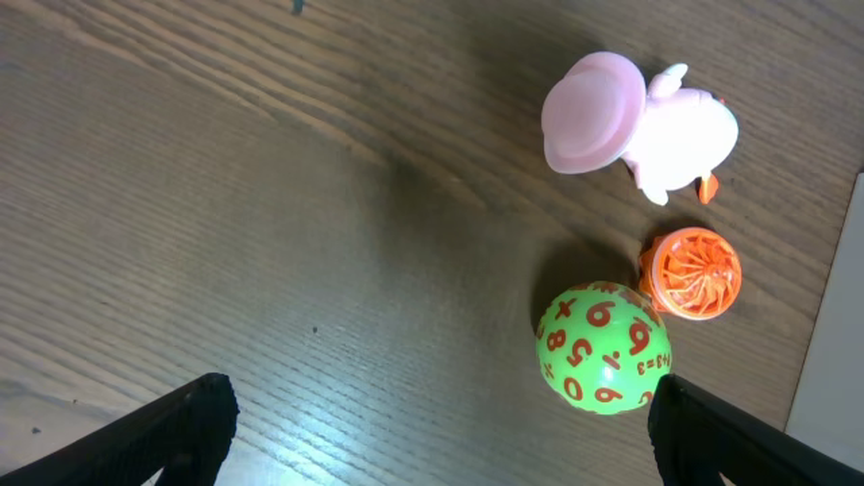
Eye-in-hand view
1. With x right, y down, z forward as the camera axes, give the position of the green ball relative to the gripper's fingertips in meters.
0.078, 0.014, 0.103
